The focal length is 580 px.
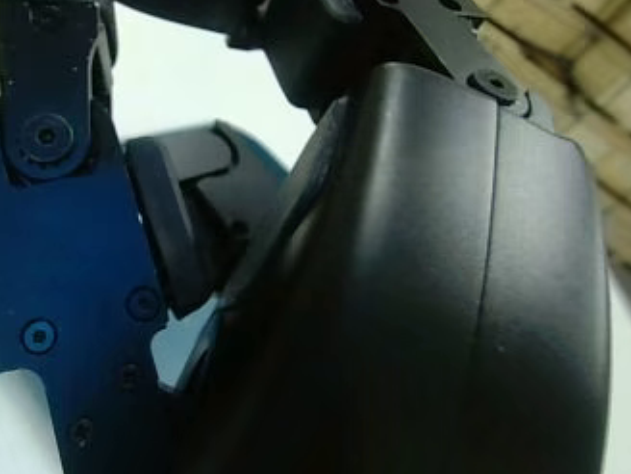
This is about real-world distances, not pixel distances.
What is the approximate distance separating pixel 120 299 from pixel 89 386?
1.1cm

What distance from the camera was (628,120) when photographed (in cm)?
285.2

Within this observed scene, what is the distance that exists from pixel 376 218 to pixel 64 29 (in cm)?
4.5

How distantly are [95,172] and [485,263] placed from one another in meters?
0.046

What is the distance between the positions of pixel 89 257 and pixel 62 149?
0.045 feet

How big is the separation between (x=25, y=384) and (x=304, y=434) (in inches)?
6.91

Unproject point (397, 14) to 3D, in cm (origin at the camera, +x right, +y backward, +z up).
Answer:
(1.3, -9.4, 3.5)

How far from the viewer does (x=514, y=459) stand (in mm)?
59

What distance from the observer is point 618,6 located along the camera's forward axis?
2.768m

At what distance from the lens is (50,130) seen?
6.6cm

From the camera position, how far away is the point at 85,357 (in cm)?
6.7

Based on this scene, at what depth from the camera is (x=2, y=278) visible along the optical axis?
0.065m

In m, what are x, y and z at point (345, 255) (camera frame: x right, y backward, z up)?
(0.003, -0.060, -0.002)

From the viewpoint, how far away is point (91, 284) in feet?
0.222

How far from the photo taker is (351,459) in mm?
54

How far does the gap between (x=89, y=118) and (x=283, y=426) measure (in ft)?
0.140

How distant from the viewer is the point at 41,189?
66mm

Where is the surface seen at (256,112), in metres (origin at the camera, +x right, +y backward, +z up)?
(-0.046, -0.458, 0.099)
